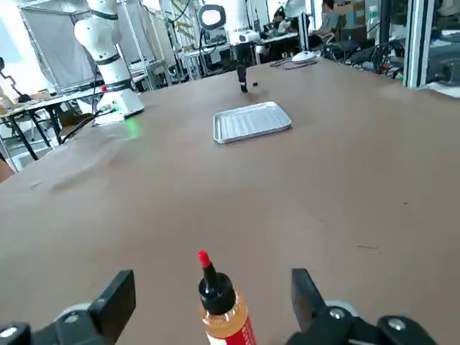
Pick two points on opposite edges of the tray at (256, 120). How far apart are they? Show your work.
Real size: about 20.0 cm
Opposite edges: (213, 129), (285, 114)
Size in pixels = sqrt((285 - 213)^2 + (129 - 114)^2) = 74 px
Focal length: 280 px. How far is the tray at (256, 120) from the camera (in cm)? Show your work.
Depth = focal length * real size / size in pixels = 280 * 20.0 / 74 = 75.7 cm
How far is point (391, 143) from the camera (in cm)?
50.9
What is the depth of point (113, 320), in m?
0.12
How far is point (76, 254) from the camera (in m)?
0.41
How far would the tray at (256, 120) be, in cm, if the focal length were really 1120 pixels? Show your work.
Depth = focal length * real size / size in pixels = 1120 * 20.0 / 74 = 302.7 cm
